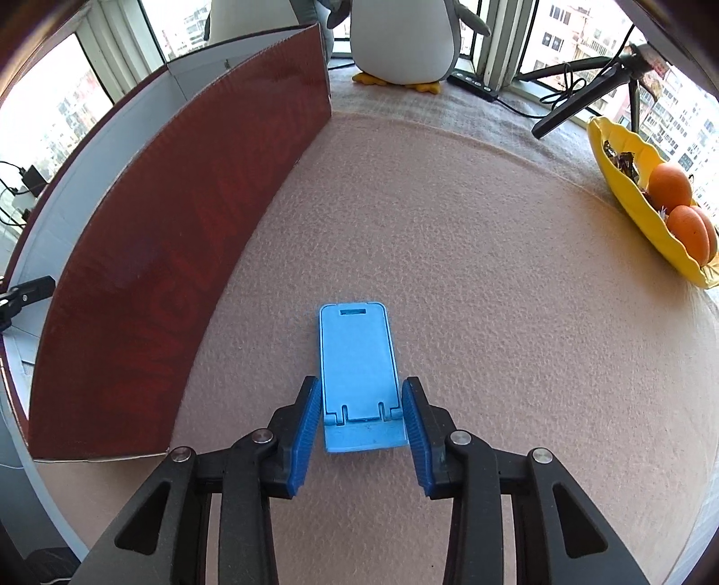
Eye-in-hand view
distance from the spot at pixel (412, 173) to the pinkish felt tabletop near (494, 279) is roughly 3.9 in
Between the spot at pixel (411, 229) and the flat light-blue plastic phone stand near (357, 369), the nearer to the camera turns out to be the flat light-blue plastic phone stand near (357, 369).
From the viewpoint of this photo, the pinkish felt tabletop near (494, 279) is 6.2 in away.
Seen from the camera, the spot at pixel (412, 173) lies at a depth of 7.5 in.
Looking through the camera, the spot at pixel (288, 339) is about 6.0 in away.
Of the spot at pixel (514, 160) and the spot at pixel (432, 232), the camera is farther from the spot at pixel (514, 160).
From the lens, the spot at pixel (301, 89) is about 6.0 in away.
